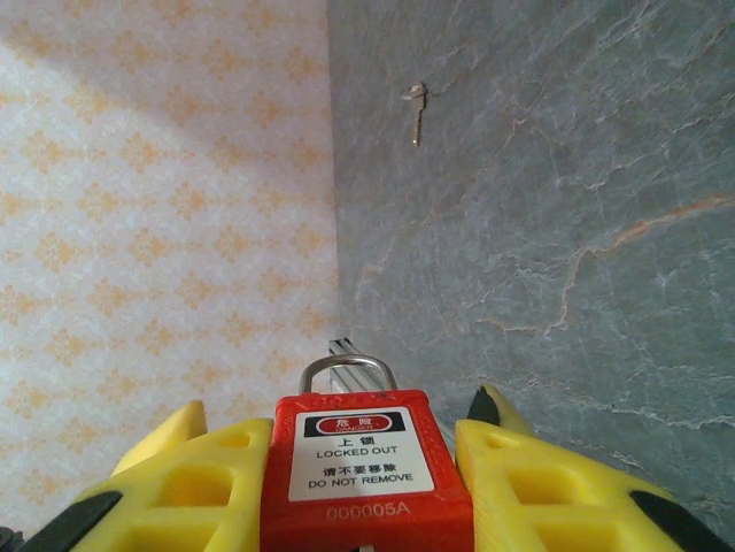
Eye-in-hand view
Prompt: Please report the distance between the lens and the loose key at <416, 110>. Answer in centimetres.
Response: 40

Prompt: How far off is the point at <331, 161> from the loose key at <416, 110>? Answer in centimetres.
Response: 38

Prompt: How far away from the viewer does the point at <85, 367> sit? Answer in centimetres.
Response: 67

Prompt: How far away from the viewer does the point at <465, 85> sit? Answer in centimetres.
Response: 32

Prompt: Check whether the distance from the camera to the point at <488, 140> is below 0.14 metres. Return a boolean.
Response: False

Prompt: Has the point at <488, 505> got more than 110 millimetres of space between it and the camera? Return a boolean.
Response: False

